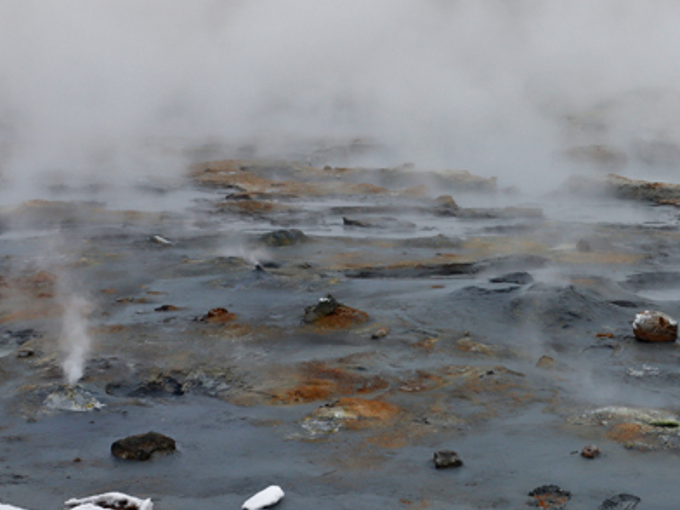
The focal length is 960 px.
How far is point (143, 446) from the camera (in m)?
4.645
